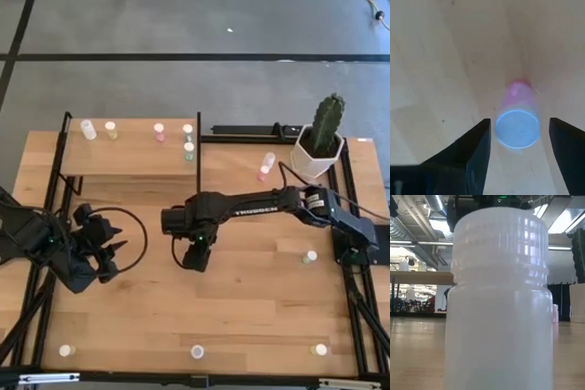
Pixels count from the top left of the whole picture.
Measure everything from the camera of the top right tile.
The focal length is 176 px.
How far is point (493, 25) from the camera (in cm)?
14.0
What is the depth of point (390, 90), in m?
0.173
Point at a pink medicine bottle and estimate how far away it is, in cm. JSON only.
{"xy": [517, 122], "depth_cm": 10.4}
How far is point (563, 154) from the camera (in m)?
0.086
